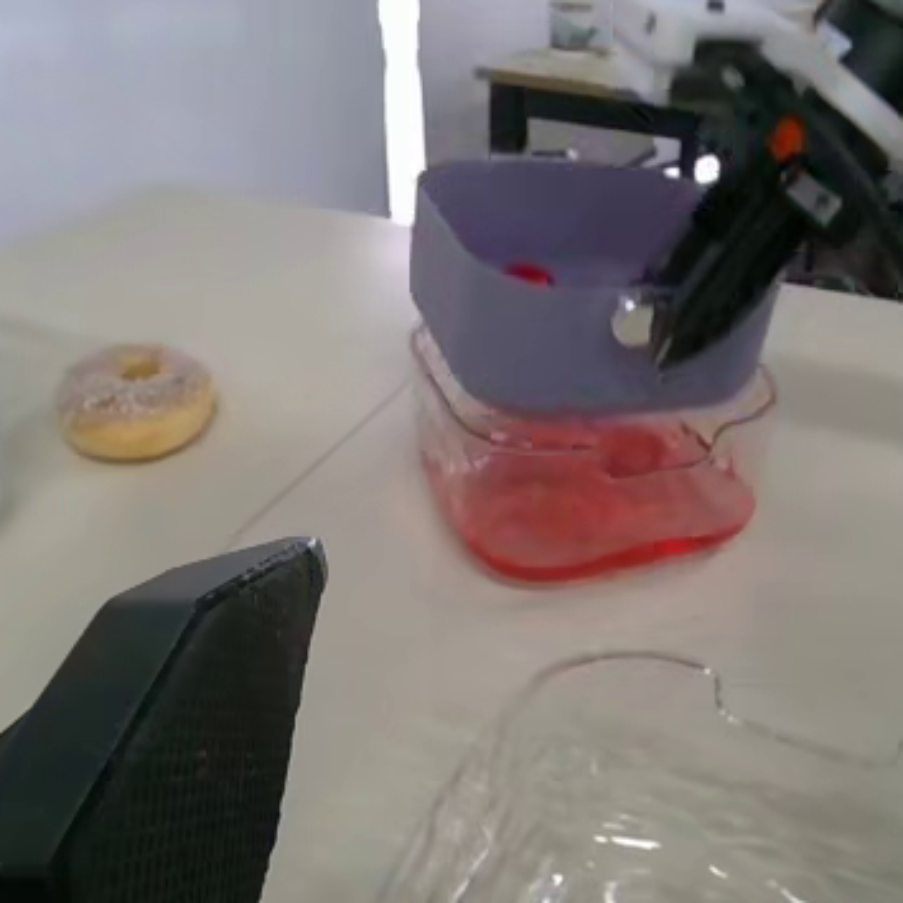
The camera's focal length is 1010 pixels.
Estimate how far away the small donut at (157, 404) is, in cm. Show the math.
Real size ≈ 7.6 cm
Edge pixels: (57, 404), (214, 404)
Apparent size = 214 - 57 = 157 px
Distance = focal length * real size / apparent size = 1010 * 7.6 / 157 = 48.9 cm
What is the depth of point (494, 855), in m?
0.310
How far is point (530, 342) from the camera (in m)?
0.378
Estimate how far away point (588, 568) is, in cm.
43.8
